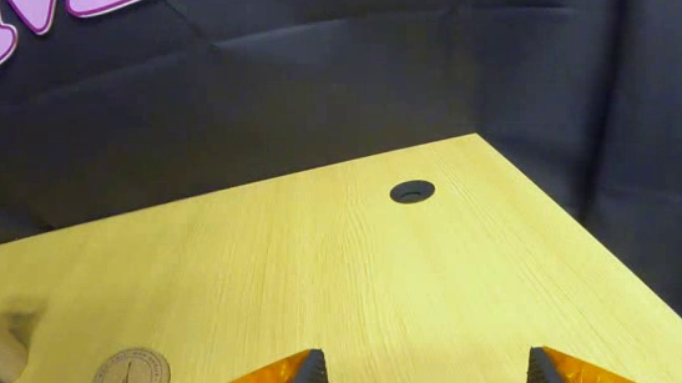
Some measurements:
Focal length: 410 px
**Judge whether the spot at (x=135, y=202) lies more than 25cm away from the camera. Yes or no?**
Yes

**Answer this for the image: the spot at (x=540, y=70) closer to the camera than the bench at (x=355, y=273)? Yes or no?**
No

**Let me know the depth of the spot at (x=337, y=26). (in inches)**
17.8in

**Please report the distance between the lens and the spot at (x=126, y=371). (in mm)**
284mm

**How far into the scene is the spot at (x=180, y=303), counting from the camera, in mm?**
359mm

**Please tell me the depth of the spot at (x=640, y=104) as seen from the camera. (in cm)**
39.7cm

